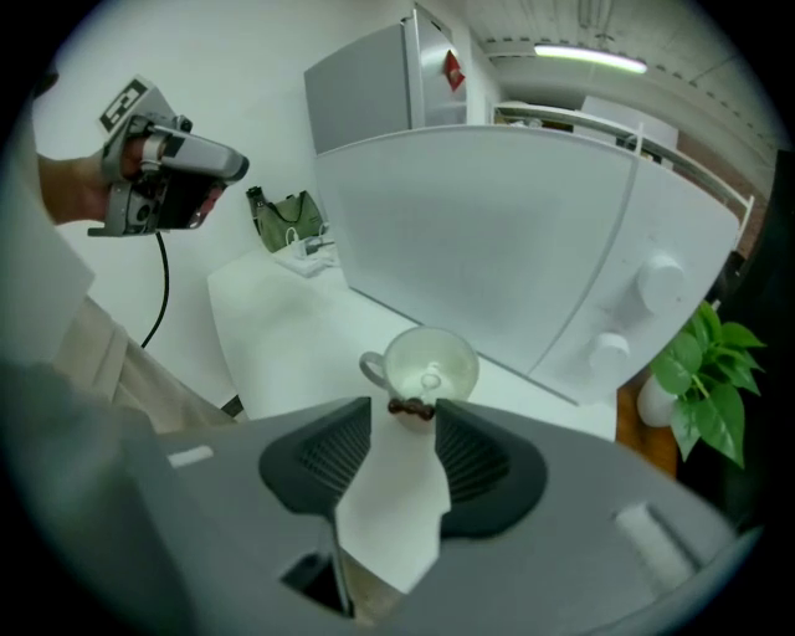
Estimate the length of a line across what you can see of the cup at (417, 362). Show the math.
Actual size: about 10.7 cm
Opposite edges: (364, 353), (477, 374)
Size in pixels = sqrt((477 - 364)^2 + (374 - 353)^2) = 115 px
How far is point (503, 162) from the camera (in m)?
0.105
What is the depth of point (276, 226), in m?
0.556
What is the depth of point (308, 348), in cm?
28.4
